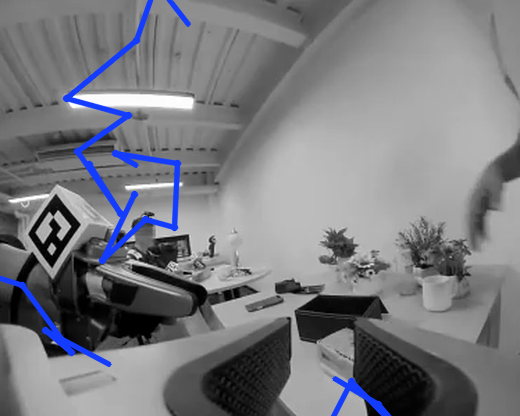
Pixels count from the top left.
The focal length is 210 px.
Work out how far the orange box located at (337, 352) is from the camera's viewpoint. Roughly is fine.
~13 inches
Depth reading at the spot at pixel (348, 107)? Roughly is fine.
~56 inches
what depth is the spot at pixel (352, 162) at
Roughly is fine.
~57 inches
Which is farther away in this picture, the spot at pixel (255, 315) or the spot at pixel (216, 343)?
The spot at pixel (255, 315)
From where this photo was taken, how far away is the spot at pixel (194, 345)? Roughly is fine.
~3 inches
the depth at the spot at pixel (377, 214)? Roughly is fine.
~49 inches
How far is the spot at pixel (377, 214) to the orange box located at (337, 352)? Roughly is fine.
~45 inches
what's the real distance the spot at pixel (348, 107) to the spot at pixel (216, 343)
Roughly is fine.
~68 inches
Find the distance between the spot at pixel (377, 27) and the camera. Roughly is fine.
~42 inches
